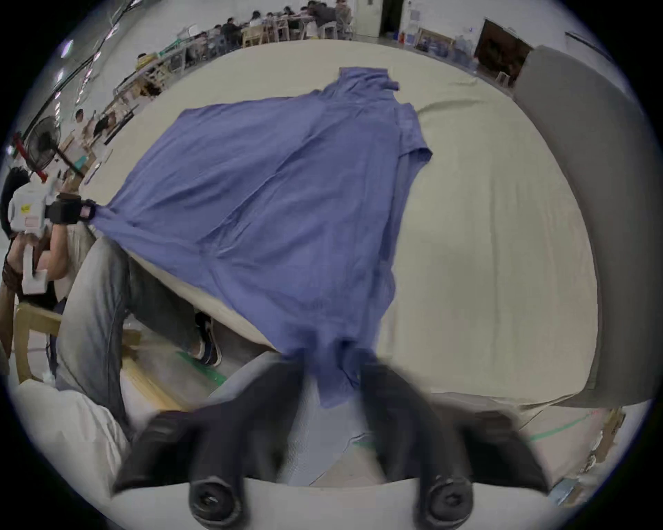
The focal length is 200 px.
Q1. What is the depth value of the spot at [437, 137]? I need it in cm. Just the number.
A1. 26.0

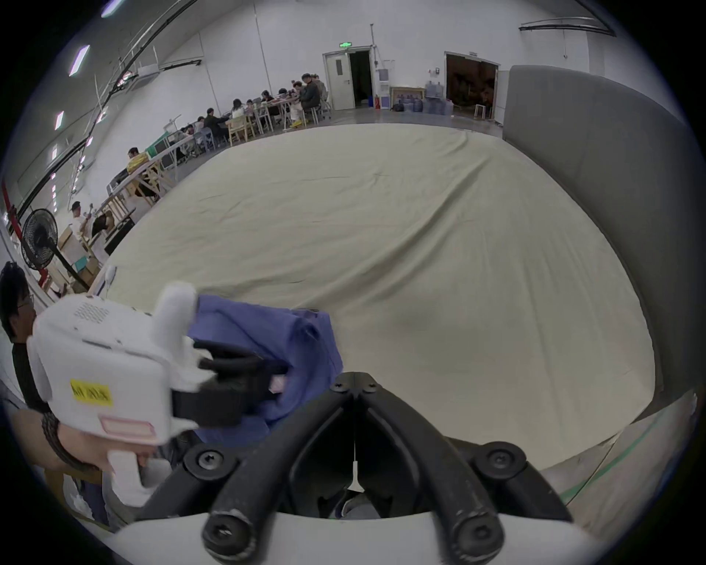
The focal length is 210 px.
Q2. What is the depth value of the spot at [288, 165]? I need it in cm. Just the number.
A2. 63.9

